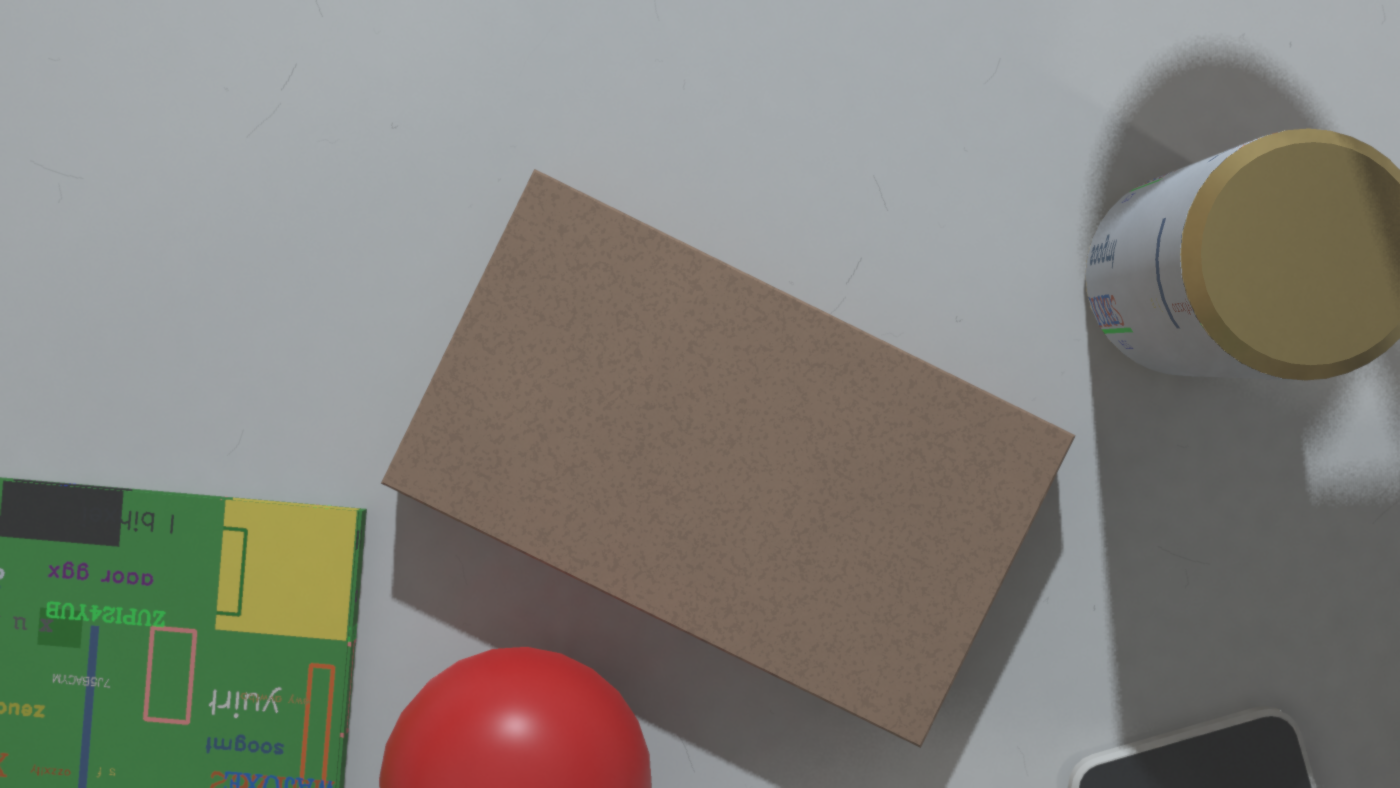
Question: Tell me the distance between the can located at <1255, 262> and the point at <459, 368>.
Answer: 23.8 centimetres

Question: Identify the one closer to the camera: the point at <1024, 691> or the can located at <1255, 262>.
Answer: the can located at <1255, 262>

Question: From where this photo was taken, how far away is the box located at <727, 458>?
Answer: 54.7 centimetres

Question: How far away from the viewer does the point at <975, 135> sit?
Answer: 57.8 centimetres

Question: Distance of the point at <459, 368> from the lens?
Answer: 54.7 centimetres

Question: the depth at the point at <678, 87>?
Answer: 57.8 centimetres

